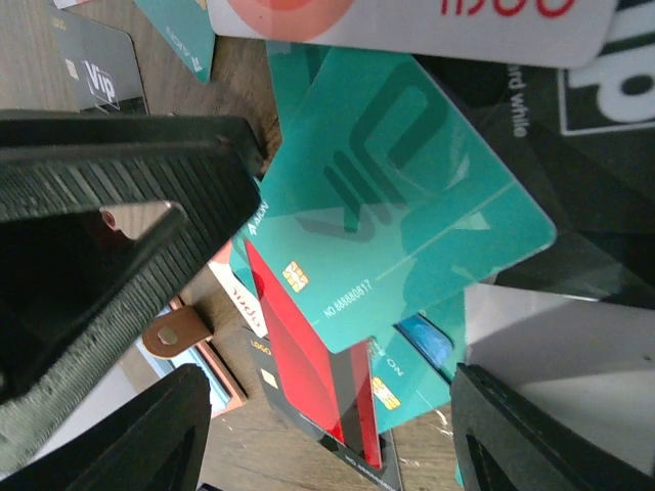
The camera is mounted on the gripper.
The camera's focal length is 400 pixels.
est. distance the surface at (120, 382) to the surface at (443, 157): 29.4 inches
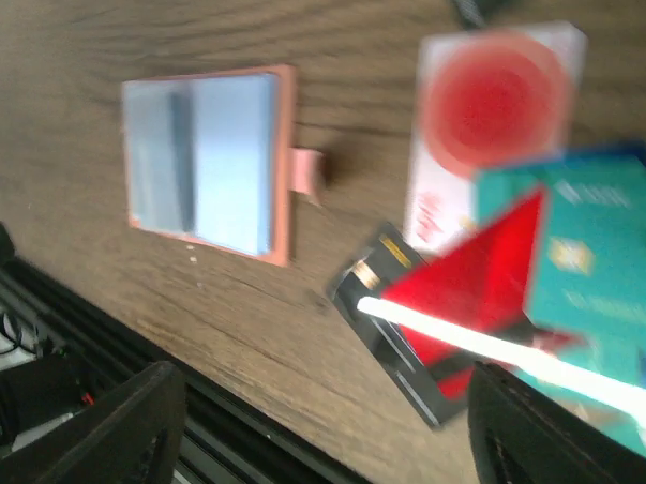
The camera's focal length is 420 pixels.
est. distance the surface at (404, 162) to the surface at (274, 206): 3.0 inches
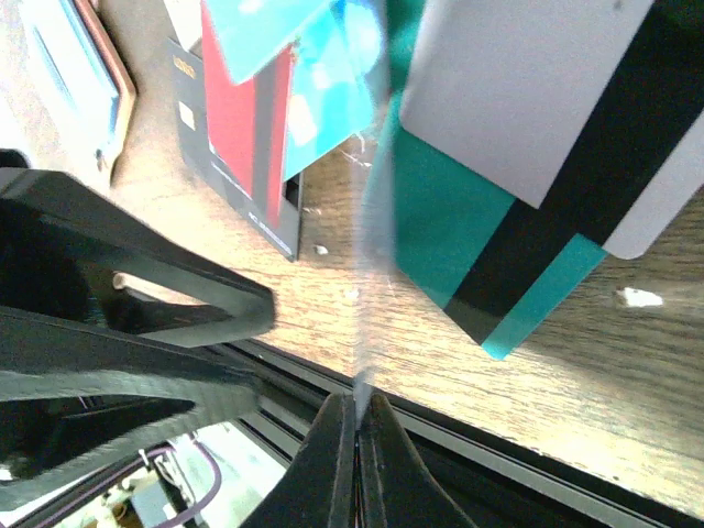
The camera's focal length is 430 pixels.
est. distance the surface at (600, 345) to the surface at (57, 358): 4.4 inches
